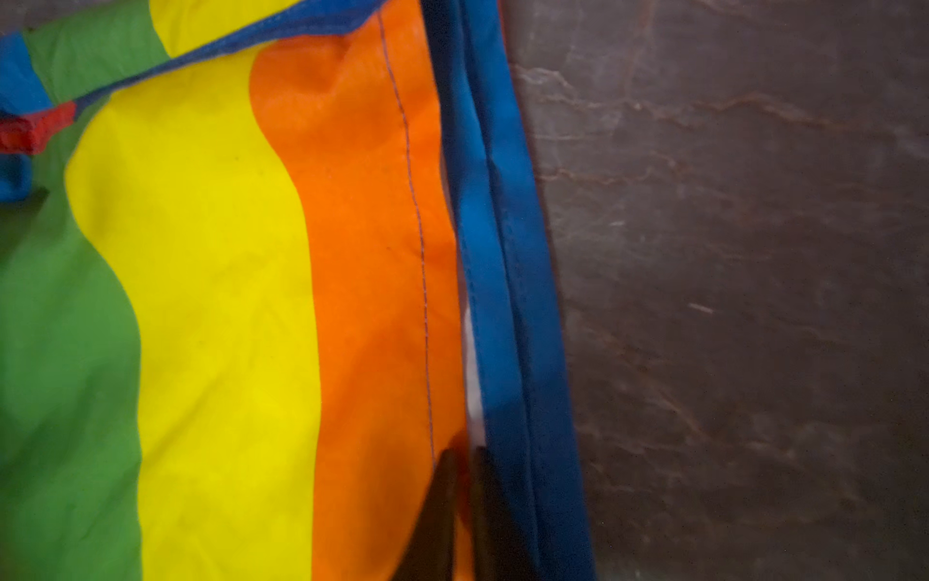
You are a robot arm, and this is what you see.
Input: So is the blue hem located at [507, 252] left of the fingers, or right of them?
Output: Right for the blue hem located at [507, 252].
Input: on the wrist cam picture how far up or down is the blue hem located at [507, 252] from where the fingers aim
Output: 51mm up in the tool frame.
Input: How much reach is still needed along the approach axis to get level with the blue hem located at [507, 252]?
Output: 30mm along the approach axis.
